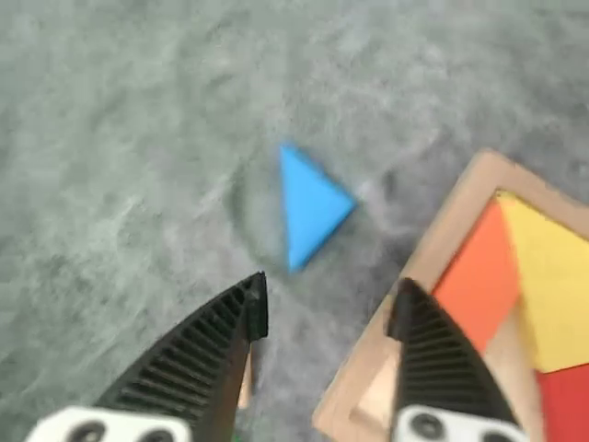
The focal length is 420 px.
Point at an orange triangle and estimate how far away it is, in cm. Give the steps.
Location: (477, 290)
Endpoints: (456, 256), (517, 295)
Apparent size = √((517 - 456)² + (295 - 256)²) = 72 px
True size ≈ 2.6 cm
Depth = focal length · true size / apparent size = 420 · 2.6 / 72 = 15.2 cm
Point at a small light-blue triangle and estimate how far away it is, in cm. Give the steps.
Location: (317, 204)
Endpoints: (283, 207), (355, 202)
Apparent size = √((355 - 283)² + (207 - 202)²) = 72 px
True size ≈ 2.6 cm
Depth = focal length · true size / apparent size = 420 · 2.6 / 72 = 15.2 cm
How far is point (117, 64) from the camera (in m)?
0.158
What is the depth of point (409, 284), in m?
0.125
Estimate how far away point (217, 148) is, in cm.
15.9
